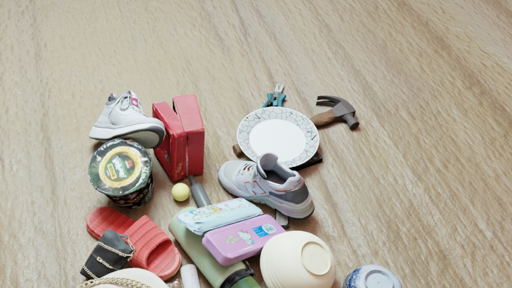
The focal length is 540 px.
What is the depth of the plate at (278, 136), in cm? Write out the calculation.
Opposite edges: (236, 137), (319, 137)
True size across the line of sight ≈ 19.4 cm
Size in pixels = 319 - 236 = 83 px
Distance from the camera = focal length × true size / size in pixels = 540 × 19.4 / 83 = 126.2 cm
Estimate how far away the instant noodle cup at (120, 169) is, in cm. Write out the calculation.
Opposite edges: (120, 138), (120, 206)
True size across the line of sight ≈ 14.8 cm
Size in pixels = 206 - 138 = 68 px
Distance from the camera = focal length × true size / size in pixels = 540 × 14.8 / 68 = 117.5 cm
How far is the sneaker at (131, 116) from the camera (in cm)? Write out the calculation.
Opposite edges: (89, 133), (165, 132)
True size across the line of sight ≈ 17.3 cm
Size in pixels = √((165 - 89)² + (133 - 132)²) = 76 px
Distance from the camera = focal length × true size / size in pixels = 540 × 17.3 / 76 = 122.9 cm
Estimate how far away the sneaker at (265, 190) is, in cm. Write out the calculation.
Opposite edges: (218, 169), (314, 207)
True size across the line of sight ≈ 22.0 cm
Size in pixels = √((314 - 218)² + (207 - 169)²) = 103 px
Distance from the camera = focal length × true size / size in pixels = 540 × 22.0 / 103 = 115.3 cm
